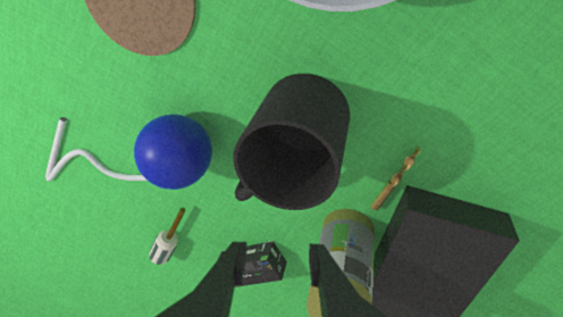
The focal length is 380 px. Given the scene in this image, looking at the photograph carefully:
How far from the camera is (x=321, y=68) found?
29.4 centimetres

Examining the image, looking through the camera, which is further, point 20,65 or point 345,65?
point 20,65

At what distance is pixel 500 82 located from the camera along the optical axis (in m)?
0.268

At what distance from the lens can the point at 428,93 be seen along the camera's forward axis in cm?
28.5

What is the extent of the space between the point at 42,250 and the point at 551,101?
0.626 m

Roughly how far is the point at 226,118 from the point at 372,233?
176 mm

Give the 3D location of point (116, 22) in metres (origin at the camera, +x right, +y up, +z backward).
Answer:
(-0.137, 0.113, -0.309)

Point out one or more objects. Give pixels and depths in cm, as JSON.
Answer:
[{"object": "bottle", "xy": [350, 253], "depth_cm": 32.2}, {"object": "ball", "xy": [173, 151], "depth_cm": 30.2}, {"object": "box", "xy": [437, 258], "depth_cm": 33.1}, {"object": "mug", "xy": [291, 151], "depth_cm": 33.1}]

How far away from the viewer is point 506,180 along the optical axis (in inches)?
12.23

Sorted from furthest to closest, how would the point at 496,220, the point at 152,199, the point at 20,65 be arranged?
1. the point at 152,199
2. the point at 20,65
3. the point at 496,220

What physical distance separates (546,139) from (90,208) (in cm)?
47.7

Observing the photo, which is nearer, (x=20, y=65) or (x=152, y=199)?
(x=20, y=65)

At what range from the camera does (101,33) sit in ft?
1.059

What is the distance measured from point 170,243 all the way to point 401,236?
0.837 feet

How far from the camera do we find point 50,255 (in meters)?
0.545

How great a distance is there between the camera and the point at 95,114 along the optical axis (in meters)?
0.376

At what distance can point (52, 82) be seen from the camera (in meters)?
0.366

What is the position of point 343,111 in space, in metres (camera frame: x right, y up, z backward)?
(0.047, 0.036, -0.284)
